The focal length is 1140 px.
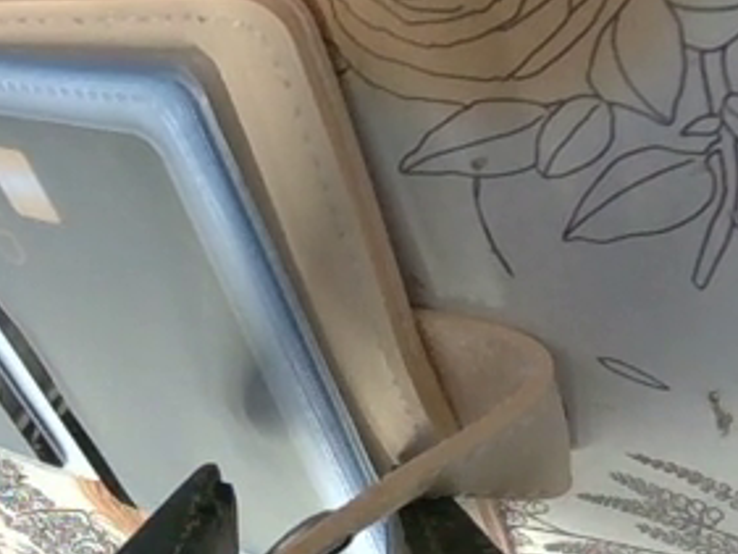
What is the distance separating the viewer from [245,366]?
13.5cm

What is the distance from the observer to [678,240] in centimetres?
9.9

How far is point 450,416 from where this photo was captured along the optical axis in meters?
0.13

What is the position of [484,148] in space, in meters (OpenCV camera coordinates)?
(0.010, -0.011, 0.104)

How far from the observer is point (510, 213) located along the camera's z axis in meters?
0.11

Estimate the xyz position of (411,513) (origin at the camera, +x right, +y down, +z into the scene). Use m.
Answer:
(0.005, 0.026, 0.126)

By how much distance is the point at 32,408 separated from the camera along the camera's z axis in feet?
0.62

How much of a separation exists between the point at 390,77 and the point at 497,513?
68 millimetres

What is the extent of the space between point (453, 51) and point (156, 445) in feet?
0.30

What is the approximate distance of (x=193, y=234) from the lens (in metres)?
0.12

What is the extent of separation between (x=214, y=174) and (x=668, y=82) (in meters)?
0.05

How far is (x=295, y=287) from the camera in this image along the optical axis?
0.404 ft

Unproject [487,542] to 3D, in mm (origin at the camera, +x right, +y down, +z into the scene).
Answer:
(12, 27, 114)

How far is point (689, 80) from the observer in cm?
8.7

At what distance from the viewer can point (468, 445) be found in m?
0.12

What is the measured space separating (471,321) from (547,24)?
0.132 ft

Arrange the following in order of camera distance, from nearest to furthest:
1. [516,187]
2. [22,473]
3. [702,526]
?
[516,187]
[702,526]
[22,473]

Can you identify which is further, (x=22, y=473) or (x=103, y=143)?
(x=22, y=473)

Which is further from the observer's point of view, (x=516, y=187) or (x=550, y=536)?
(x=550, y=536)

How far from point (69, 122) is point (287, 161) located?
2.5cm

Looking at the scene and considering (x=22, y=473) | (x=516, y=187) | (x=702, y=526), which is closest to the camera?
(x=516, y=187)

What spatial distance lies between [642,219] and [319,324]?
0.04 m
